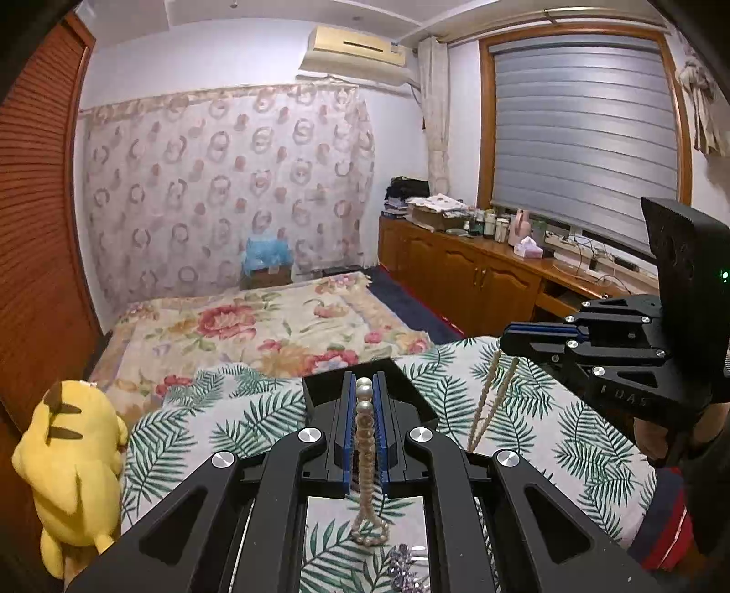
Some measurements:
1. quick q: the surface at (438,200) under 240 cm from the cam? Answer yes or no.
Yes
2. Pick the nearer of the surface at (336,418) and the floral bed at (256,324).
surface at (336,418)
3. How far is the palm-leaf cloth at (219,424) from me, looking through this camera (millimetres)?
322
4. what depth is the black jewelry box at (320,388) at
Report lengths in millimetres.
359
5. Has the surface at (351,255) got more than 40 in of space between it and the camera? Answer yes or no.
Yes
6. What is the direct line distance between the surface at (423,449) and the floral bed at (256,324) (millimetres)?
1138
